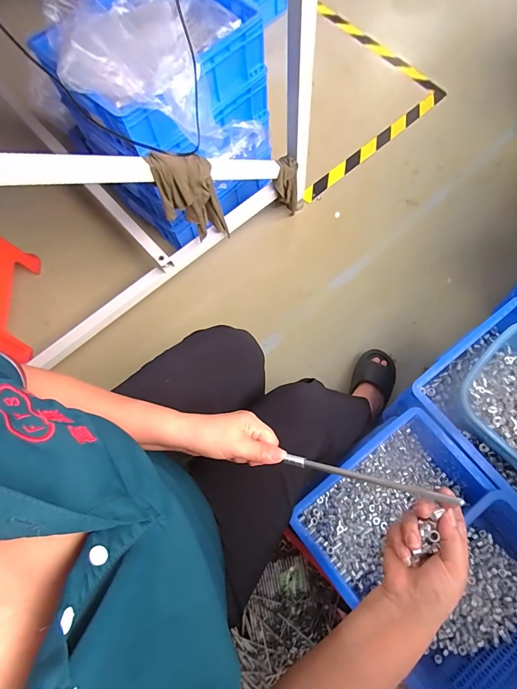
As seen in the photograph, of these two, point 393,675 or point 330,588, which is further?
point 330,588

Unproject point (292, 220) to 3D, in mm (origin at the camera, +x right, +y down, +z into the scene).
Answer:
(119, -379, 1147)

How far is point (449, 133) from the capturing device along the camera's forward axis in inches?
47.92

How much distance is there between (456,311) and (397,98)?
81.0cm

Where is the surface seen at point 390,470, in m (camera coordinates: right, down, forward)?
(0.259, 0.248, 0.605)

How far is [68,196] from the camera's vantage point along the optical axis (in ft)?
3.701

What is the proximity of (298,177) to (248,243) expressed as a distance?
23.3 centimetres

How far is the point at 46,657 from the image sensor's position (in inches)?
5.04

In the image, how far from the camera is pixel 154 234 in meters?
1.161

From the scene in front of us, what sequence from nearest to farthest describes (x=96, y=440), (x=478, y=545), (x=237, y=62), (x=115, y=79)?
1. (x=96, y=440)
2. (x=478, y=545)
3. (x=115, y=79)
4. (x=237, y=62)

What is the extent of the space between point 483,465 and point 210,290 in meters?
0.832

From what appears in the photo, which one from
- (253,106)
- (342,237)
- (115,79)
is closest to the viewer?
(115,79)

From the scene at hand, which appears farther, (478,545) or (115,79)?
(115,79)

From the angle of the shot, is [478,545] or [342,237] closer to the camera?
[478,545]

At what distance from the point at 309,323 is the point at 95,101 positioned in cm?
66.6

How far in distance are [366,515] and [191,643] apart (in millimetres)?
478

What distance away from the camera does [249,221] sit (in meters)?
1.140

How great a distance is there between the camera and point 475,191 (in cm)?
113.4

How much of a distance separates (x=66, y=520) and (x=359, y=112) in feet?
4.883

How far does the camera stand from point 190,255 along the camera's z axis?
0.981 meters

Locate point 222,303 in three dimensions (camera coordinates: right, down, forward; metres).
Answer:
(-0.100, -0.108, 1.053)

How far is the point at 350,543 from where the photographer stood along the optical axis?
0.543 meters

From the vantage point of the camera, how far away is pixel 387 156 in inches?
47.94
